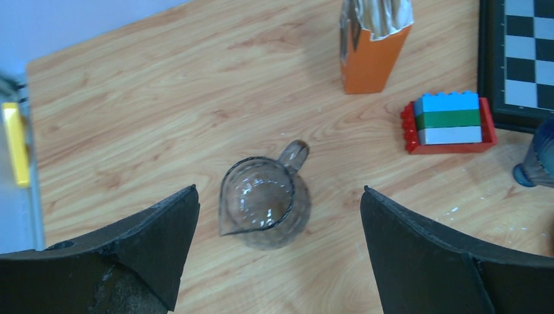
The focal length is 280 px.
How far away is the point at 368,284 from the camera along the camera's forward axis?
1.098 feet

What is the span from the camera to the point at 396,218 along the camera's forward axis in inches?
4.09

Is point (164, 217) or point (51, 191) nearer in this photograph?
point (164, 217)

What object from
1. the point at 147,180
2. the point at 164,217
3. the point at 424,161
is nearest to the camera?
the point at 164,217

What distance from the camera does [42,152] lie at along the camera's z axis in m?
0.429

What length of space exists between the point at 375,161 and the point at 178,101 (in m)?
0.308

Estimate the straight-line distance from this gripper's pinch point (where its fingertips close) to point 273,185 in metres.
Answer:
0.229

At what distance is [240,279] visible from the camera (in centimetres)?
34.9

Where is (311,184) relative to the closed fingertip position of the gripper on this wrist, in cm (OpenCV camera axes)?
(4.1, 1.6, 23.0)

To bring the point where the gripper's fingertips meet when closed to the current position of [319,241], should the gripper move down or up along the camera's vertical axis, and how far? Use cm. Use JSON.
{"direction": "down", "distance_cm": 8.5}

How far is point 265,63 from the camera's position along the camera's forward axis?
44.5 centimetres

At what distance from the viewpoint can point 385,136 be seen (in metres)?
0.391

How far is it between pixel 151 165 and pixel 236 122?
13.6 centimetres

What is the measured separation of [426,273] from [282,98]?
1.197 ft

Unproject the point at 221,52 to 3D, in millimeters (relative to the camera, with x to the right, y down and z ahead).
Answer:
(-99, -174, 459)

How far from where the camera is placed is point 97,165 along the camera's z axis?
0.415 m

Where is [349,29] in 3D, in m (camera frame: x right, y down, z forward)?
(0.083, -0.160, 0.344)

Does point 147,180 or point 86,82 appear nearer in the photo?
point 147,180

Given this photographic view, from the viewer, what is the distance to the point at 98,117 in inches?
17.34

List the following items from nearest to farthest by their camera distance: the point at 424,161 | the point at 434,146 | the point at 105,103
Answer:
the point at 434,146
the point at 424,161
the point at 105,103

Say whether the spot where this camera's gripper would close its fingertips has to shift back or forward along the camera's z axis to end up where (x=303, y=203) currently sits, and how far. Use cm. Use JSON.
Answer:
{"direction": "forward", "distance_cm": 18.1}

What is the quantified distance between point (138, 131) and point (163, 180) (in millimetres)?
92

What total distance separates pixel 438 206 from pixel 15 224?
60.1cm

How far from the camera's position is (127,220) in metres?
0.097

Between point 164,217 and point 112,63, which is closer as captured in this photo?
point 164,217

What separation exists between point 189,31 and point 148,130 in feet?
0.616

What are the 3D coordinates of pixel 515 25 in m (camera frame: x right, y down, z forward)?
(0.321, -0.184, 0.385)
